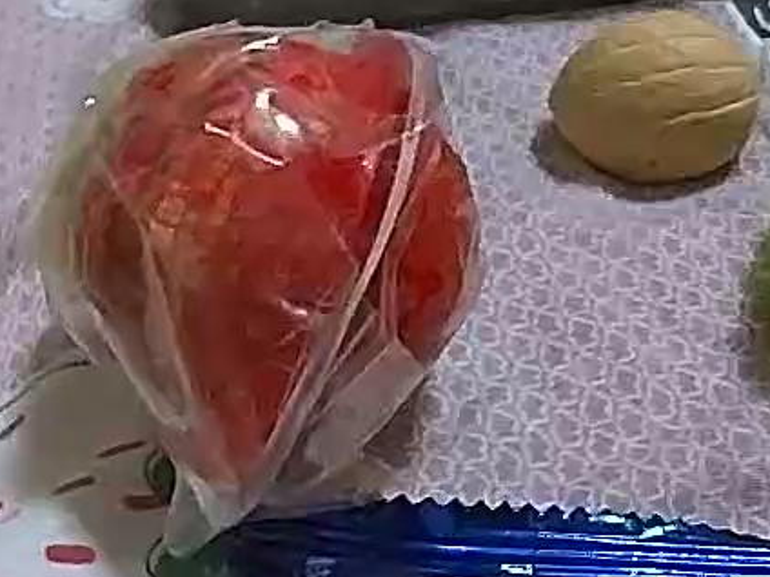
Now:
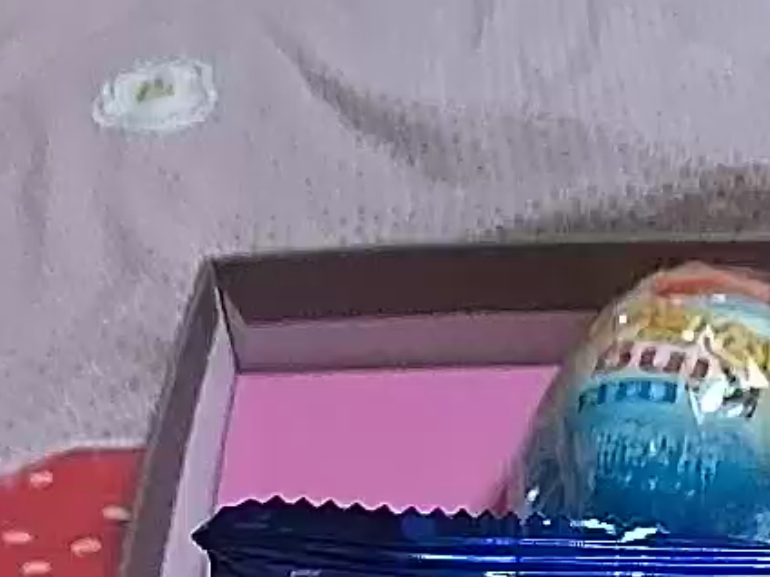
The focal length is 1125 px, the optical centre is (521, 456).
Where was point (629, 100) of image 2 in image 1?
out of view
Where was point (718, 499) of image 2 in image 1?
out of view
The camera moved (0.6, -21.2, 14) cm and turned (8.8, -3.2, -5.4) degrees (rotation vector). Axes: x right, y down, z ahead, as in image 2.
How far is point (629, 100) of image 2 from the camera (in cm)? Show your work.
In image 1: out of view, so can't triangulate
Depth by eye ≈ 29.3 cm
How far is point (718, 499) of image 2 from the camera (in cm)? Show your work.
In image 1: out of view, so can't triangulate
Depth by eye ≈ 16.6 cm
